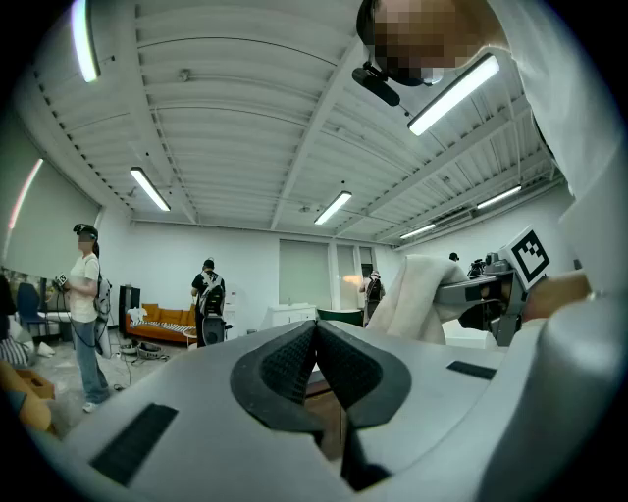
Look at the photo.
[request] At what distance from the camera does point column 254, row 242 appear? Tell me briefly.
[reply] Depth: 12 feet.
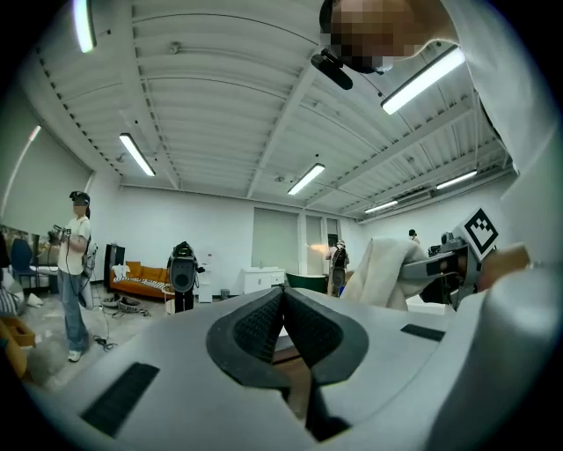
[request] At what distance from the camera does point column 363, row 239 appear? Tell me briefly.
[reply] Depth: 18 feet.
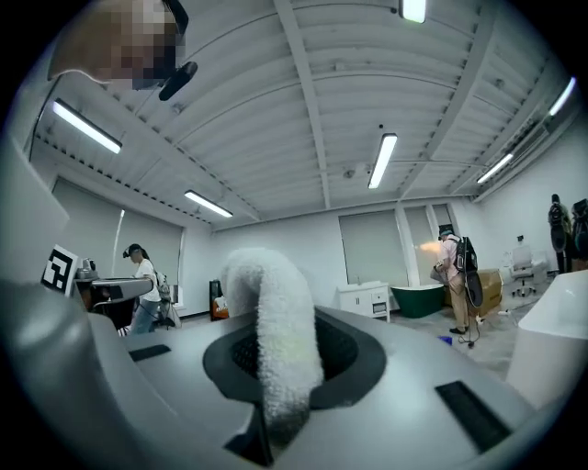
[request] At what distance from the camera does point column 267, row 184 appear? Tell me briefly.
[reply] Depth: 9 feet.
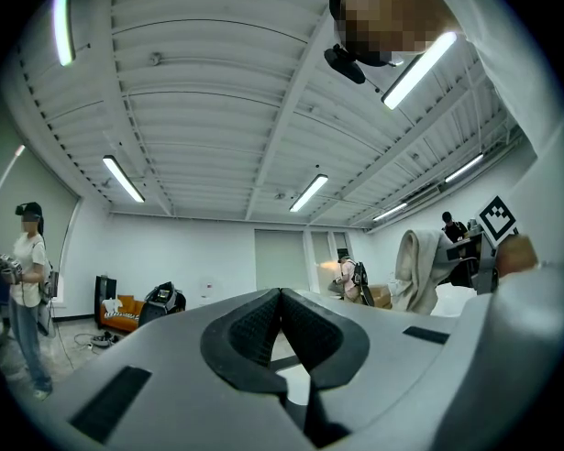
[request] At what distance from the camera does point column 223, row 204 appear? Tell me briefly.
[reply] Depth: 10 feet.
